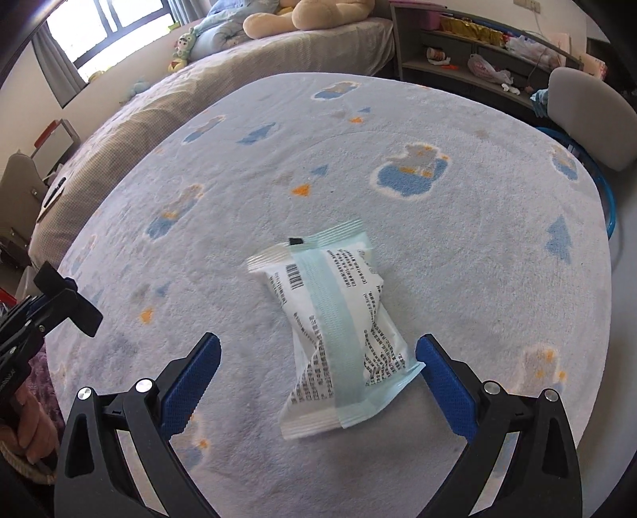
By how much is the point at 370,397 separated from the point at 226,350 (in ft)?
0.303

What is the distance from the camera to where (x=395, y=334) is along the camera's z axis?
113mm

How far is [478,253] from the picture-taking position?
141 mm

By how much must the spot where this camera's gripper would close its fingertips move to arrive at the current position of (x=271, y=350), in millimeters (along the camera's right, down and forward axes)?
(-29, 13, 8)

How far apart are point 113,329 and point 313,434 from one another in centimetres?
20.6

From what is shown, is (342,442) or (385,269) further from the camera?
(385,269)

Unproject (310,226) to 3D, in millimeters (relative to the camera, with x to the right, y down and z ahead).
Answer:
(-6, -30, 178)

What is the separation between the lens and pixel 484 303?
0.124 m

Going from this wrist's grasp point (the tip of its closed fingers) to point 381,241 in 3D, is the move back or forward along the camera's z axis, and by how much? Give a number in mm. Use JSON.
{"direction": "forward", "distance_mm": 31}

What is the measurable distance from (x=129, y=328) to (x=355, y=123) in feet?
1.028

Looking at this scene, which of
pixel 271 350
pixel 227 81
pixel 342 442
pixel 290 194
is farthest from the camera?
pixel 227 81

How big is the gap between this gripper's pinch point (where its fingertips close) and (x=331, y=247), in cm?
4.9

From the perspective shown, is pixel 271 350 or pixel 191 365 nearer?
pixel 191 365

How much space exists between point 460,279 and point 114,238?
0.382 meters

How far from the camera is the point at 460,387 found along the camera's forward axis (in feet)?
0.224

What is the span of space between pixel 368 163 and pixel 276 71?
68.3 cm

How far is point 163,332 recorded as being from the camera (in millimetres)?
157

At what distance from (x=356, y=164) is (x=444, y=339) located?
161 millimetres

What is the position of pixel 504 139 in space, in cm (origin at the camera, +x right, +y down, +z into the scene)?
(21.8, -15.0, 19.6)

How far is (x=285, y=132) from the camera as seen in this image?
25.9 cm

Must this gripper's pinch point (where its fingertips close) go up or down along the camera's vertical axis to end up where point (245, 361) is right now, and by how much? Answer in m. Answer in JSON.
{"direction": "down", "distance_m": 0.021}

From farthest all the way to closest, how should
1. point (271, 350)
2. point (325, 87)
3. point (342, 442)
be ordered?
point (325, 87) > point (271, 350) > point (342, 442)

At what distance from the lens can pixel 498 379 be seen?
100mm

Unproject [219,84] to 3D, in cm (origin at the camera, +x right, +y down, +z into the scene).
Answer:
(-27.3, -50.3, 49.4)

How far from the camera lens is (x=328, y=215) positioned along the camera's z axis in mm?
180

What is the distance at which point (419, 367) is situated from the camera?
0.331 ft

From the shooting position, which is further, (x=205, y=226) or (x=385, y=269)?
(x=205, y=226)
